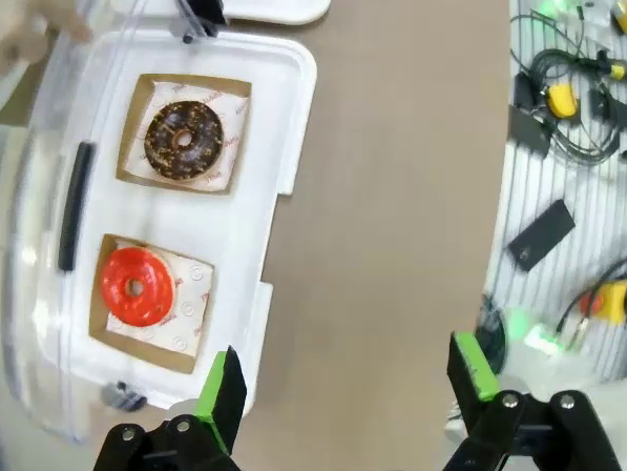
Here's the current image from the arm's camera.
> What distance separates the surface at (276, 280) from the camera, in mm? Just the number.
429
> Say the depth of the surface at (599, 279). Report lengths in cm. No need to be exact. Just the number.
58
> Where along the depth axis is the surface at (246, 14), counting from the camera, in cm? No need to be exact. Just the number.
41
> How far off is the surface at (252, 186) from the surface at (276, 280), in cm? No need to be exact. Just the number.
11
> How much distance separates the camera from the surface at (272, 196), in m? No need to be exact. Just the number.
0.42
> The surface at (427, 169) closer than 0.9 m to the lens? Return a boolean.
True
